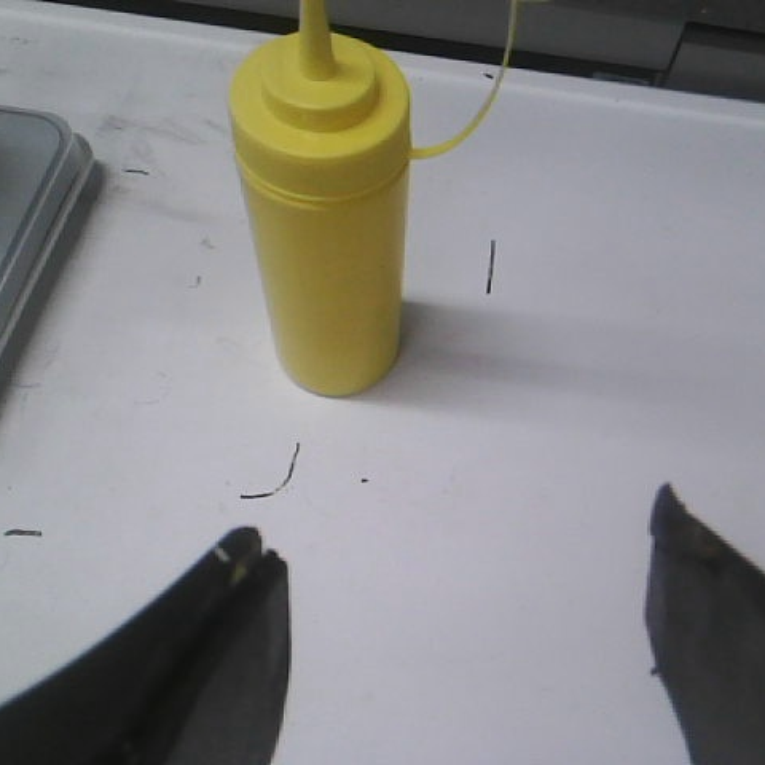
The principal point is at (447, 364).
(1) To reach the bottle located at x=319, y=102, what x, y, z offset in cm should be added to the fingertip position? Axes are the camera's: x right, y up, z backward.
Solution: (-4.3, 11.4, -13.1)
